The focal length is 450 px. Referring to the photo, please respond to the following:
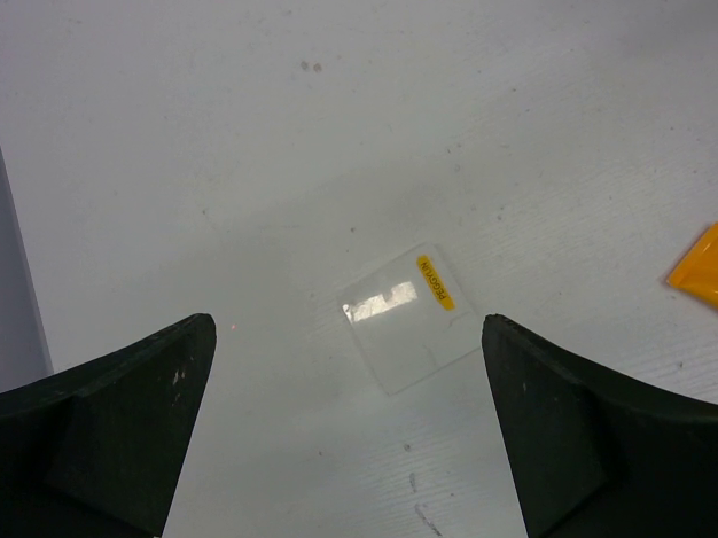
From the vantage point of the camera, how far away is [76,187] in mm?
392

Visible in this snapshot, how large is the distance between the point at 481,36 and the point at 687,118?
0.472 ft

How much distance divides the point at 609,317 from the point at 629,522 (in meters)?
0.231

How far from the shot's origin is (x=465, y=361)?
0.291 metres

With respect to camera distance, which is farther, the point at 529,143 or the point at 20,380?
the point at 20,380

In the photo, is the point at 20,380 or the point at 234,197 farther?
the point at 20,380

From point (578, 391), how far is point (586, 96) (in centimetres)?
27.3

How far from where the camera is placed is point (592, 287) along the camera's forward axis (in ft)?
0.908

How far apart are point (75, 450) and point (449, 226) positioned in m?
0.259

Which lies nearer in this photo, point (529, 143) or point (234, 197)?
point (529, 143)

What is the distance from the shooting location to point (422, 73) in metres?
0.323

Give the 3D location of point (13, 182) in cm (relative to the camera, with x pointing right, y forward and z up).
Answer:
(-31.8, 41.2, 7.9)

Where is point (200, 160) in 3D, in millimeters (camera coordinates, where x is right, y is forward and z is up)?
(-128, 363, 88)

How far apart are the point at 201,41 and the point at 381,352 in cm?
29.8

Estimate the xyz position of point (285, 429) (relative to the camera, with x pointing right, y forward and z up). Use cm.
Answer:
(-5.2, 31.6, -11.4)

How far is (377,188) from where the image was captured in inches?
12.63

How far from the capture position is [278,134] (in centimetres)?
34.7

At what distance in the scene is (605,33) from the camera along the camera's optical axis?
0.965ft

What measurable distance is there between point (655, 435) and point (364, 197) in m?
0.275

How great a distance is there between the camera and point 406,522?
287 millimetres

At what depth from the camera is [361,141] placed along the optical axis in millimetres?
329
